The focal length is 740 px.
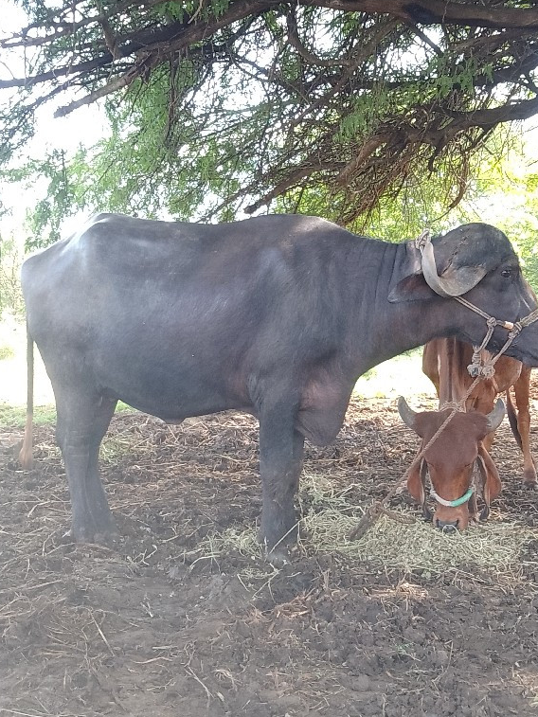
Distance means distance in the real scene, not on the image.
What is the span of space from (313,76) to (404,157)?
4.31 feet

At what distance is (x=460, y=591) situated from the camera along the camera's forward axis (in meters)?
4.48

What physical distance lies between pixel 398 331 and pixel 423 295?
305mm

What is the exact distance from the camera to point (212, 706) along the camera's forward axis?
10.8 feet

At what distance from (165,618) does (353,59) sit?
4.34m

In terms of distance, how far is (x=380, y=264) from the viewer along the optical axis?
16.2 feet

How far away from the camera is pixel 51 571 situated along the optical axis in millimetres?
4701

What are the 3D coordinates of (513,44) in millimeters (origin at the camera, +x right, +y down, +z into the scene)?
(1965, -2523, 5920)

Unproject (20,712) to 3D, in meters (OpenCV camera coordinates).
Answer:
(-1.07, 1.53, 3.20)

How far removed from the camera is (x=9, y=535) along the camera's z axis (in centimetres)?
532

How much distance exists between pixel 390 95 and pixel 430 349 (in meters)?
2.27

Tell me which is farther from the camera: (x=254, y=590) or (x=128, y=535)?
(x=128, y=535)

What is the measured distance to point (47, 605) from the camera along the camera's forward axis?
13.5ft

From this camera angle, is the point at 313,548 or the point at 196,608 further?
the point at 313,548

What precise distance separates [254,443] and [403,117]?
357 cm

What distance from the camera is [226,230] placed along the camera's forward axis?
17.1 ft

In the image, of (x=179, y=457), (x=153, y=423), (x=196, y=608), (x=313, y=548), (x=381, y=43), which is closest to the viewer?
(x=196, y=608)

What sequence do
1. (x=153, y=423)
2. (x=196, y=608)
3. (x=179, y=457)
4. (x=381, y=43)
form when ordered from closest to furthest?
(x=196, y=608) < (x=381, y=43) < (x=179, y=457) < (x=153, y=423)

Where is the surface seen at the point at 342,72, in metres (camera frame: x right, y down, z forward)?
(0.61, -2.39, 6.17)

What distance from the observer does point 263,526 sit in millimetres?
4944

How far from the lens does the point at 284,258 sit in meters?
4.89

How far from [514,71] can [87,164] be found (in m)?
4.03

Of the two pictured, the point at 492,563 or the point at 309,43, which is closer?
the point at 492,563
